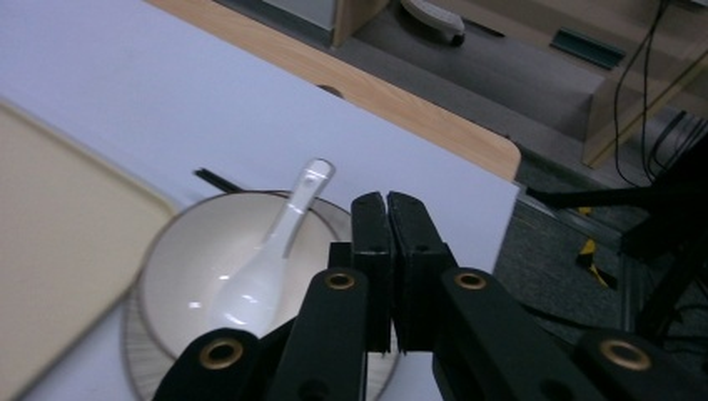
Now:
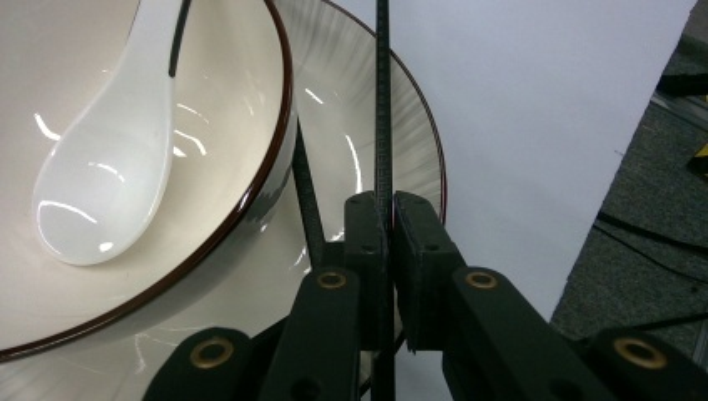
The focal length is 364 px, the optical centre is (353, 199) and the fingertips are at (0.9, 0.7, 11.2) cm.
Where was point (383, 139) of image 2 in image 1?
[373, 276]
